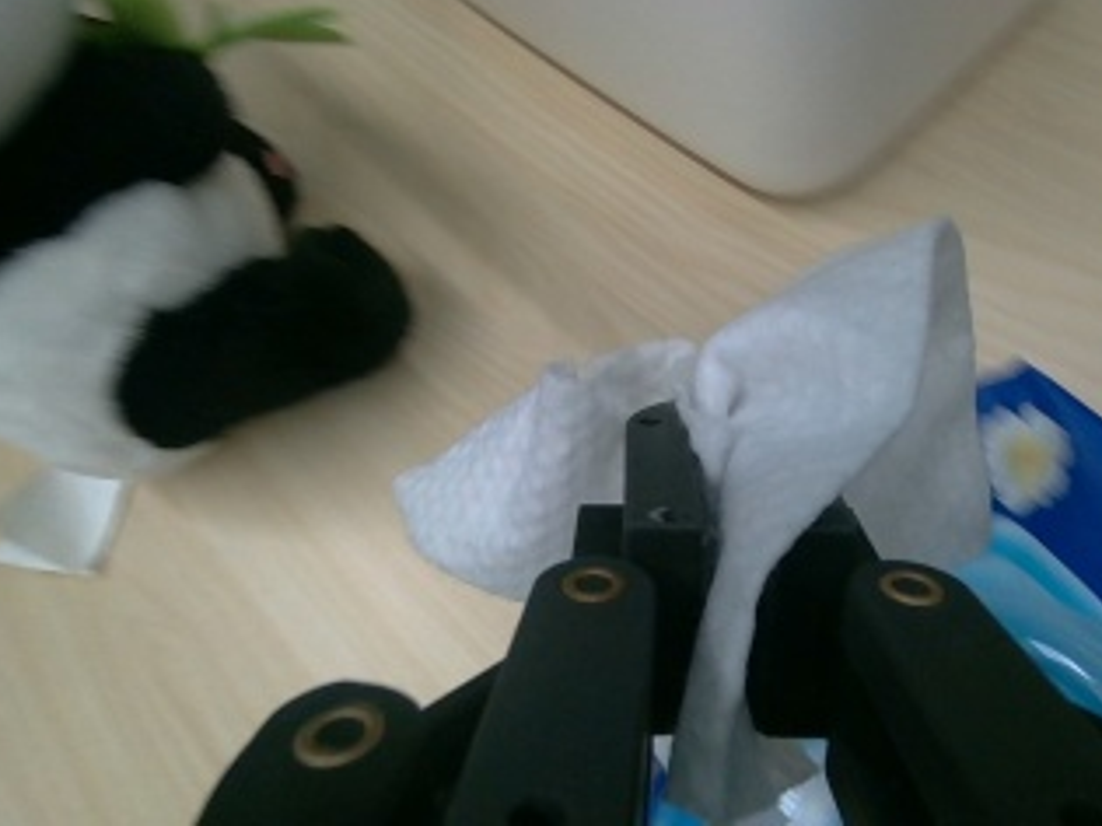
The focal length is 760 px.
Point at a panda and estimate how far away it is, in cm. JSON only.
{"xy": [120, 309], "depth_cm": 19.9}
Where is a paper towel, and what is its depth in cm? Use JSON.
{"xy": [823, 393], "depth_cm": 9.3}
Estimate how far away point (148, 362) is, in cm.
20.7
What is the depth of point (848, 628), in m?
0.069
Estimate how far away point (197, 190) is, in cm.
20.6
